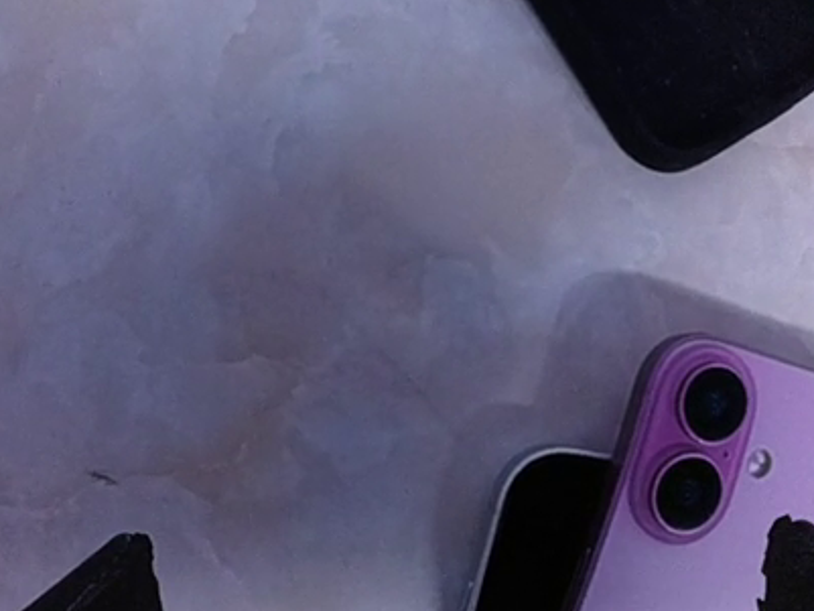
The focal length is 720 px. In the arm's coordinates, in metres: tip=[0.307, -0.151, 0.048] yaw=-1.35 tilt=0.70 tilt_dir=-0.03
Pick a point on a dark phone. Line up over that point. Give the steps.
Dark phone: at (543, 575)
Where the gripper would land: (418, 523)
Offset right in the picture ≈ 0.022 m
Offset up in the picture ≈ -0.010 m
Picture right, in the arm's axes = (cos(yaw), sin(yaw)) = (cos(-1.35), sin(-1.35)) = (0.219, -0.976)
Picture up, in the arm's axes = (-sin(yaw), cos(yaw)) = (0.976, 0.219)
Move = offset right × picture right + offset up × picture up = 0.022 × (0.219, -0.976) + (-0.010) × (0.976, 0.219) = (-0.005, -0.024) m
Goal = tip + move = (0.307, -0.151) + (-0.005, -0.024) = (0.302, -0.175) m
Distance to move = √((-0.005)² + (-0.024)²) = 0.025 m
Lined up before the move (within 0.02 m)? 0.025 ≥ 0.02, so no
